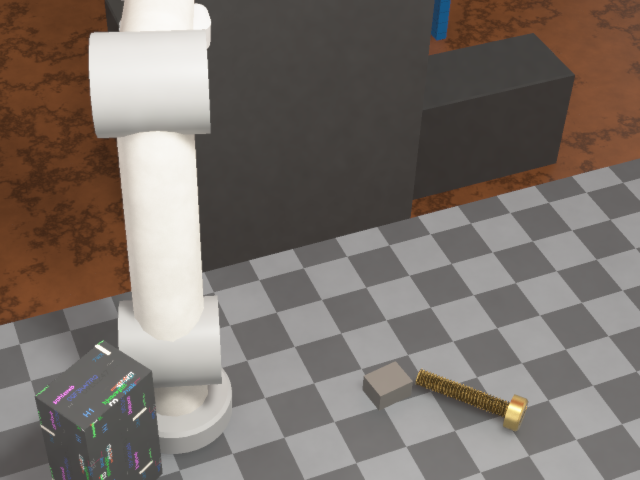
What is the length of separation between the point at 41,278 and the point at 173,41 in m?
1.608

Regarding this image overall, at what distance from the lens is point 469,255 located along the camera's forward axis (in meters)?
1.473

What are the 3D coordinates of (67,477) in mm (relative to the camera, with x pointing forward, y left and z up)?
(1136, 248, -233)

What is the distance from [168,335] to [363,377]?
0.250m

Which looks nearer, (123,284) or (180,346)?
(180,346)

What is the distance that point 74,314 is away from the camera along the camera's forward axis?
54.24 inches

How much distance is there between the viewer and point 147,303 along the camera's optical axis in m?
1.133

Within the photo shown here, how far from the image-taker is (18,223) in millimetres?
2646

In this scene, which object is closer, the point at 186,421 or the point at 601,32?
the point at 186,421

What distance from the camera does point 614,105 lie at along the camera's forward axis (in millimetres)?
3052

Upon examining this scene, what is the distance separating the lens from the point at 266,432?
1.258m

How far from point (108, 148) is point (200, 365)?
1.776 m

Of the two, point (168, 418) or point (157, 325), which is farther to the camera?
point (168, 418)

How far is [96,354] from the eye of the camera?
111.4 centimetres

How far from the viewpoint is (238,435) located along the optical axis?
125.4 cm

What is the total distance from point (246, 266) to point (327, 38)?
67.1cm

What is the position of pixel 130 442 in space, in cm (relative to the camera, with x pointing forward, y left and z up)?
(112.8, 18.5, -19.7)
